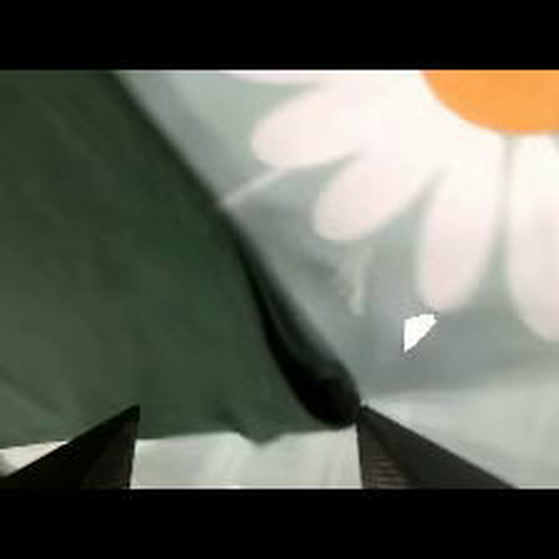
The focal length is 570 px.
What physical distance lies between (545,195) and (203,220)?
0.091 m

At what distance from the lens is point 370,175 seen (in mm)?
135

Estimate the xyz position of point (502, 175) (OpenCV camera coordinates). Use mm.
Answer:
(54, -28, 120)

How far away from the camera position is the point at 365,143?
13.0 centimetres

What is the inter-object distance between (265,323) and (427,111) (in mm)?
88

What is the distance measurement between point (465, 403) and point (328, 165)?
0.084m

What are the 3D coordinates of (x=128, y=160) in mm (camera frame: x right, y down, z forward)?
(-34, -44, 169)

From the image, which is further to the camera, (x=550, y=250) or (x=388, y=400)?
(x=388, y=400)

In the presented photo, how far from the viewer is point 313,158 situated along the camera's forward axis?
5.49 inches

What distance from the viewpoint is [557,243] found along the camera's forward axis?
125 mm

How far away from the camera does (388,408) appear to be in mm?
190

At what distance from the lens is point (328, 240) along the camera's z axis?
0.507ft

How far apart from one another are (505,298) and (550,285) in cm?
1.1

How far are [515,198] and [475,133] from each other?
17 mm

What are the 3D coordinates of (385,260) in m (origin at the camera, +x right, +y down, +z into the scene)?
(0.037, -0.013, 0.150)

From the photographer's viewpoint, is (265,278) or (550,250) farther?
(265,278)

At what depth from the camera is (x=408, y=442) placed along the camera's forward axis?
160 mm

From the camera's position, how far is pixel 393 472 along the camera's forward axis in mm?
161

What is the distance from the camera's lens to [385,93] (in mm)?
120

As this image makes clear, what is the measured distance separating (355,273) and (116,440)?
83 millimetres

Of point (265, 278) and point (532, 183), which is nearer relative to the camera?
point (532, 183)
